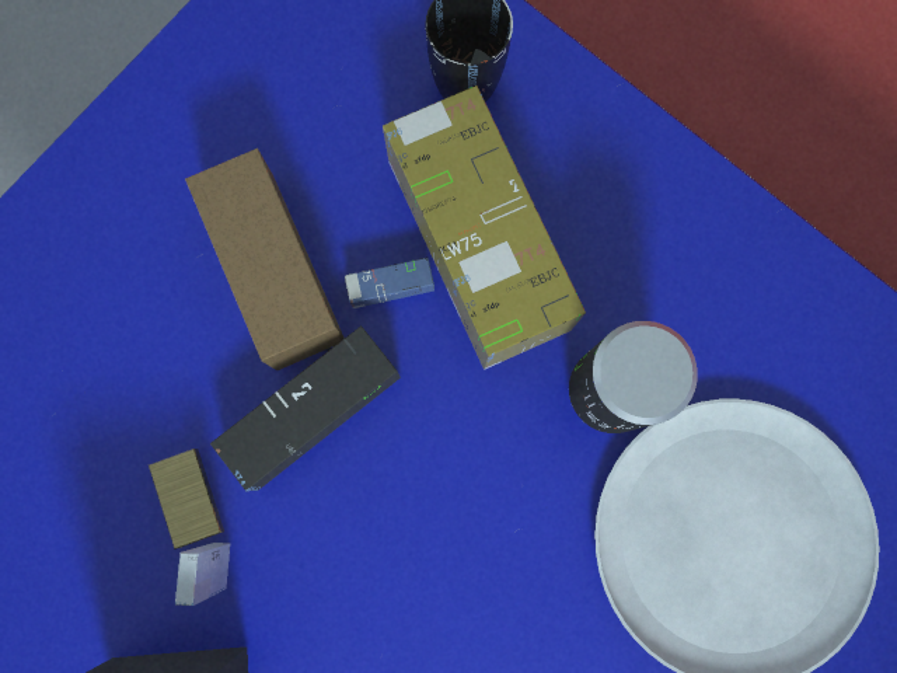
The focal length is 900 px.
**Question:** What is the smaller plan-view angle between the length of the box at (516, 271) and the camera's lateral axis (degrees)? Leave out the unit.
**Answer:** 66

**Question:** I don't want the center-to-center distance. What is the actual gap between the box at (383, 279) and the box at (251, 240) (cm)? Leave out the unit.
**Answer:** 1.5

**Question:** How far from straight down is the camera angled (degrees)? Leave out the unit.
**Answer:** 9

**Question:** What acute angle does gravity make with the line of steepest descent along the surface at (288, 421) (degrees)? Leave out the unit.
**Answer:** 90

